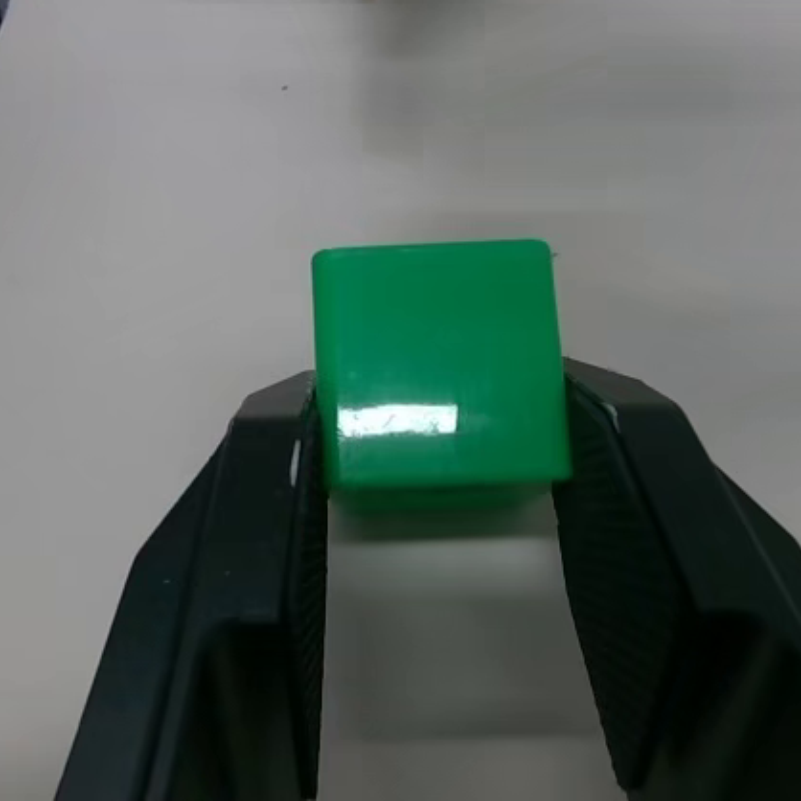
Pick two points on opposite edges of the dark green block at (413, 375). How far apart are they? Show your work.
True span ≈ 2.8 cm
Edges: (317, 383), (562, 365)
Span in the image = √((562 − 317)² + (383 − 365)²) = 246 px
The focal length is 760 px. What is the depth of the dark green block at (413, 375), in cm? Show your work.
Distance = focal length × true span ÷ span in the image = 760 × 2.8 ÷ 246 = 8.7 cm
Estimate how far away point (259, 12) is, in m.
0.145
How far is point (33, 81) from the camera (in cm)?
14.1
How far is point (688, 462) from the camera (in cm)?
7.0
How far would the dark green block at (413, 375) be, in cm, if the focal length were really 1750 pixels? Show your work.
Distance = focal length × true span ÷ span in the image = 1750 × 2.8 ÷ 246 = 19.9 cm
